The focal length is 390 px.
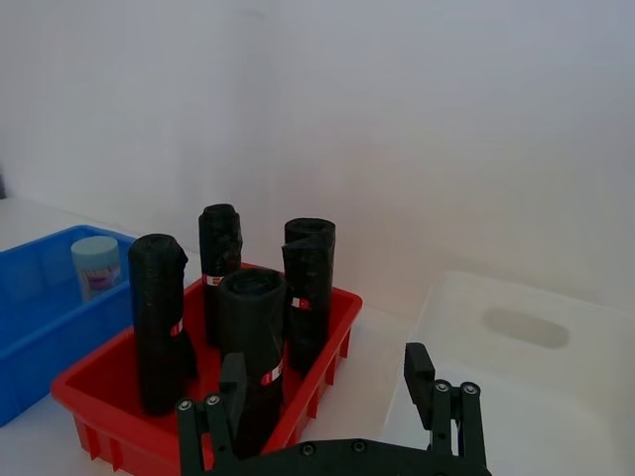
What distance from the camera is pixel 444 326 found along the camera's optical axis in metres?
0.410

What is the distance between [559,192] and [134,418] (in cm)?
42.4

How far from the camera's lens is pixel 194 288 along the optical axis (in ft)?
1.363

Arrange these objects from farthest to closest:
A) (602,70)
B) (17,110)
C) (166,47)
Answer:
1. (17,110)
2. (166,47)
3. (602,70)

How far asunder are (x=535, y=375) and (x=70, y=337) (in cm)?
45.1

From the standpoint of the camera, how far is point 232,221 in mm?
379

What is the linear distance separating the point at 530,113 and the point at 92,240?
50.0 cm

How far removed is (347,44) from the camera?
428mm

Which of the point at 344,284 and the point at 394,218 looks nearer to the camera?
the point at 394,218

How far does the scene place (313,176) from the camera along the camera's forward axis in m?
0.500

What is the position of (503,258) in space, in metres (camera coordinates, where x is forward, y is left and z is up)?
(0.436, -0.210, -0.022)

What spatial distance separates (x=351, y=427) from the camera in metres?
0.352

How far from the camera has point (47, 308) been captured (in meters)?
0.471

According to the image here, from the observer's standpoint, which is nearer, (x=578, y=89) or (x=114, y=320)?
(x=578, y=89)

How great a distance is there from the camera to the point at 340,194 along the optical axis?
1.620 ft

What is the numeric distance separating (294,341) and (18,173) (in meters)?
0.697

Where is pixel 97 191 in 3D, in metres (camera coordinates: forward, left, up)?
(0.679, 0.382, 0.081)

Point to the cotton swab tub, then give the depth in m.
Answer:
[95,265], 0.445 m

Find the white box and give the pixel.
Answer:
[516,377]

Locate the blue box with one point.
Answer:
[41,318]

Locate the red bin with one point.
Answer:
(117, 405)
